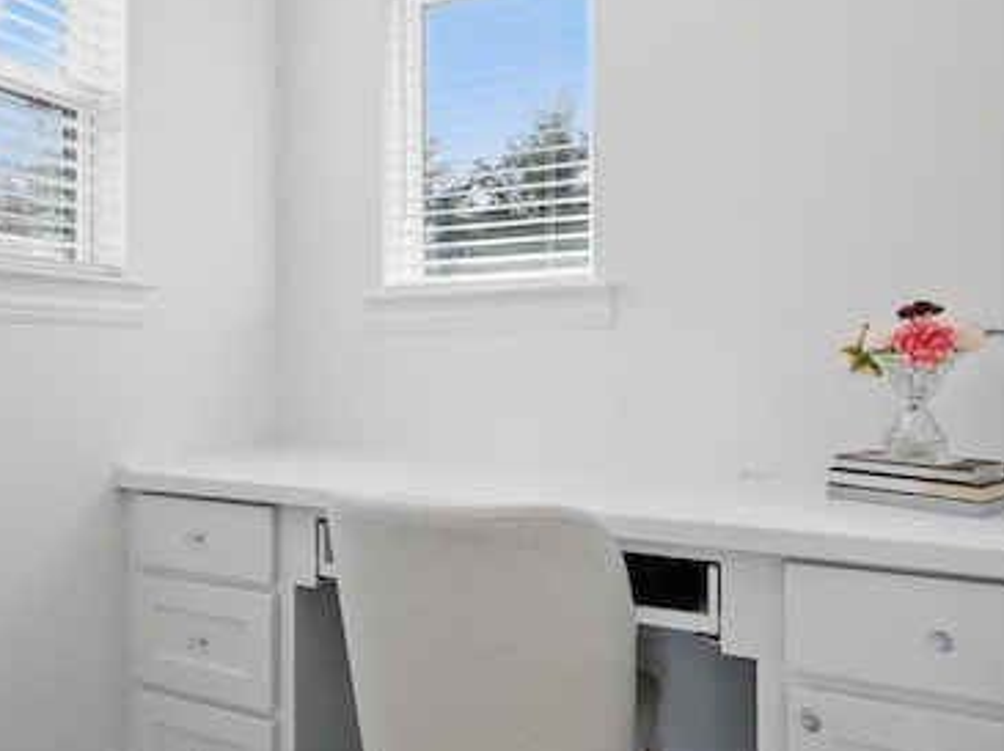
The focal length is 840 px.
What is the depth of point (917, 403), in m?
1.490
